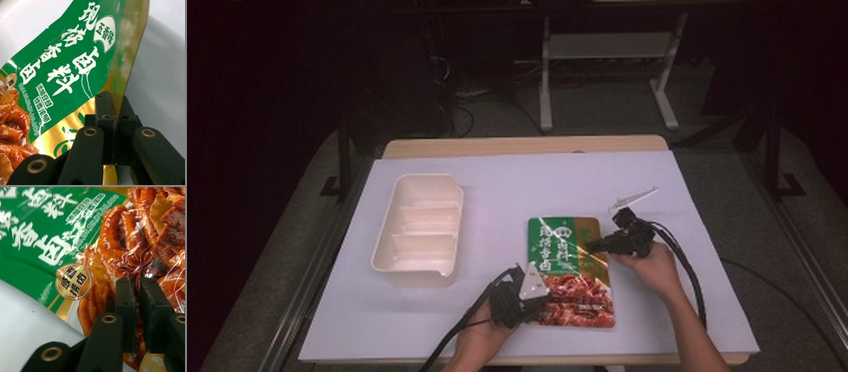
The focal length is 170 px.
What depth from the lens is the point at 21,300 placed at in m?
0.135

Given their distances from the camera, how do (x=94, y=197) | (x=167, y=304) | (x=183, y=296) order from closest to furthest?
1. (x=167, y=304)
2. (x=183, y=296)
3. (x=94, y=197)

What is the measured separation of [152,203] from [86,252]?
0.065 m

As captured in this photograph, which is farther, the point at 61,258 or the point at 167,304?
the point at 61,258

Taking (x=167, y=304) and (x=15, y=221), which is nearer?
(x=167, y=304)

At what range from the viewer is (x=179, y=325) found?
61mm

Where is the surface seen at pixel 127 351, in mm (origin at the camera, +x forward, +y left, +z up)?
(74, -15, -32)

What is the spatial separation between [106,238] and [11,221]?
82mm

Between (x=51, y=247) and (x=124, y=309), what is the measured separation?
0.278 ft

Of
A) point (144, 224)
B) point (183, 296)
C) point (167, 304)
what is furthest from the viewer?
point (144, 224)

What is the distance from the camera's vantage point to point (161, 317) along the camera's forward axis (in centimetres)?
6.9

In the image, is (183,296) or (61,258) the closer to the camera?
(183,296)

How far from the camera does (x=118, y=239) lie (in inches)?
4.92

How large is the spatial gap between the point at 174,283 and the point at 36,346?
0.098 meters

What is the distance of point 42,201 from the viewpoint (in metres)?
0.157

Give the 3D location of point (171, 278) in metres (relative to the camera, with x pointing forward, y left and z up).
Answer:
(0.107, -0.052, 0.001)

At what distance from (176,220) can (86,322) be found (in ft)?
0.317

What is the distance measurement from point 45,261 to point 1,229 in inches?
2.04

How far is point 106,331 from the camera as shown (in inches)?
2.44

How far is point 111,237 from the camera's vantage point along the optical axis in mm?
127

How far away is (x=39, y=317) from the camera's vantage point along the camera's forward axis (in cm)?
12.6

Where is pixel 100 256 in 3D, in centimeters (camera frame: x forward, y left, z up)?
(12.4, -0.6, 1.6)

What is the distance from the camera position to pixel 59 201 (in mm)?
153
